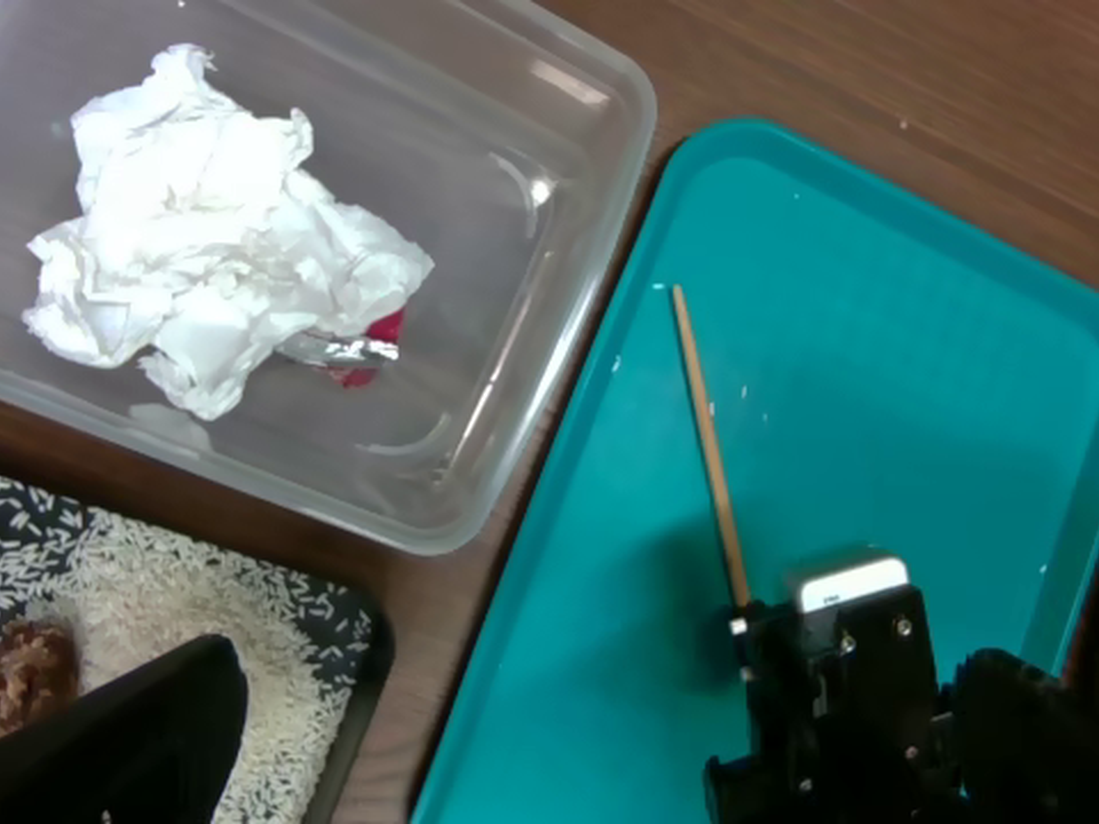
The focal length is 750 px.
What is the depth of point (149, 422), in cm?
27.4
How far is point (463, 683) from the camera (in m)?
0.335
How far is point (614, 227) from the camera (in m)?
0.258
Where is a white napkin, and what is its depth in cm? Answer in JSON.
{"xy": [216, 259], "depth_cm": 27.2}
